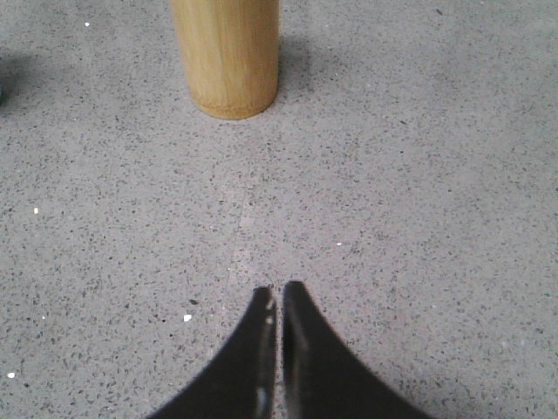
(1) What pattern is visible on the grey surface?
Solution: Small dark and light speckles.
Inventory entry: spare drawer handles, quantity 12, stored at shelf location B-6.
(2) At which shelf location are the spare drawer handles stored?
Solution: Shelf location B-6.
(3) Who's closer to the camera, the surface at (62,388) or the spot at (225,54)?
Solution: The surface at (62,388)
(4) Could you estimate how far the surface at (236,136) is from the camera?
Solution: 0.355 m
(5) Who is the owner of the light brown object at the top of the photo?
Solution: The photo cannot tell.
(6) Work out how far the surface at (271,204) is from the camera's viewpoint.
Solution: 0.317 m
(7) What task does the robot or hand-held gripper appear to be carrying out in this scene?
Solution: The gripper seems to be positioned over a speckled surface, possibly to approach the wooden object.
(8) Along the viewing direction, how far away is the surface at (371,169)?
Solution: 0.337 m
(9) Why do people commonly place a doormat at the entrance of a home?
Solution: A doormat helps to remove dirt and moisture from shoes before people step inside.
